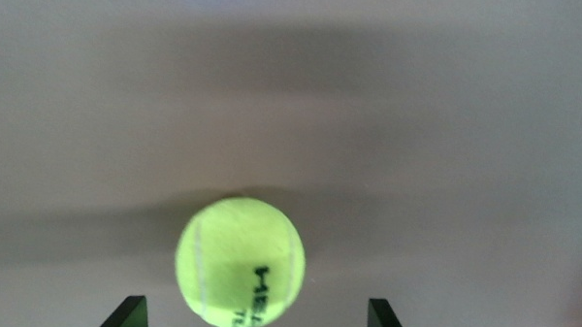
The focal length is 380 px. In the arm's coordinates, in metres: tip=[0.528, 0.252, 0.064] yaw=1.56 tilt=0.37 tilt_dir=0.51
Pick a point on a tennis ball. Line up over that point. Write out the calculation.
Tennis ball: at (240, 262)
Going straight down, the gripper lands at: (257, 289)
Offset right in the image: about -0.007 m
Offset up in the image: about 0.014 m
Image right, in the arm's axes = (cos(yaw), sin(yaw)) = (cos(1.56), sin(1.56)) = (0.011, 1.000)
Image up, in the arm's axes = (-sin(yaw), cos(yaw)) = (-1.000, 0.011)
Move = offset right * image right + offset up * image up = -0.007 * (0.011, 1.000) + 0.014 * (-1.000, 0.011) = (-0.014, -0.007) m
New position = tip + move = (0.528, 0.252) + (-0.014, -0.007) = (0.514, 0.245) m
Distance to move = sqrt((-0.014)^2 + (-0.007)^2) = 0.016 m
Lined up before the move (within 0.02 m)? 0.016 < 0.02, so yes
